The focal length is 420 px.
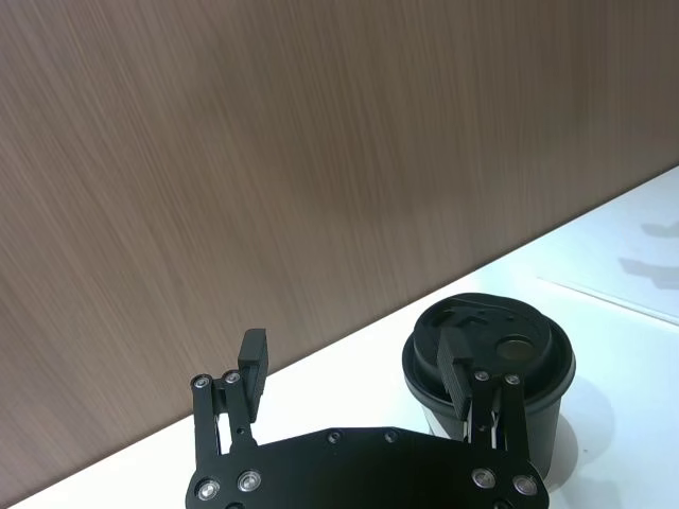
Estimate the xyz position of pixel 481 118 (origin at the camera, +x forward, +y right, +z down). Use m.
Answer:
(0.433, 0.149, -0.144)

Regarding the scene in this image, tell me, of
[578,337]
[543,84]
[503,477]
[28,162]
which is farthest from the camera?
[543,84]

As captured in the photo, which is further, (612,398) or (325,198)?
(325,198)

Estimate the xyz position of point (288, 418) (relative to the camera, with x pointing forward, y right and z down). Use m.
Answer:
(0.357, -0.043, 0.139)

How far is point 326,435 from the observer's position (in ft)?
0.413

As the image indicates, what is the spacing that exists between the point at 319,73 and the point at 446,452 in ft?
1.037

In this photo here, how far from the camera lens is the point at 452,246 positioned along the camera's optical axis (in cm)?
47.0

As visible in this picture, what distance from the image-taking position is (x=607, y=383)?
0.996 feet

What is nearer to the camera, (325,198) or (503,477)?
(503,477)

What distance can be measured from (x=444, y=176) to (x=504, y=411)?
329mm

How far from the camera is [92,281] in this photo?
325 mm

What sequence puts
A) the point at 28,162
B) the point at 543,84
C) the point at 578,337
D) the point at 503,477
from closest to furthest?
the point at 503,477, the point at 28,162, the point at 578,337, the point at 543,84

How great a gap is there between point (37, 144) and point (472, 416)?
31.8cm

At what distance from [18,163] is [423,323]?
29.0cm

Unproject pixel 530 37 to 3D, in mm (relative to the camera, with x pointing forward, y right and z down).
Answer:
(426, 199, -226)

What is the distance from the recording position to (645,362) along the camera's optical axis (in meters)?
0.312

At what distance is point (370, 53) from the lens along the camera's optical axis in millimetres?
364

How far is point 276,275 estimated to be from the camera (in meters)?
0.390

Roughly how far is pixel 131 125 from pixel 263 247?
0.142 metres

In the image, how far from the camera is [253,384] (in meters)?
0.158

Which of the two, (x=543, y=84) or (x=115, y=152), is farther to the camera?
(x=543, y=84)

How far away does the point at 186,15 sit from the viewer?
0.298 meters

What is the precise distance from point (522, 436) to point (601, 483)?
0.163 metres
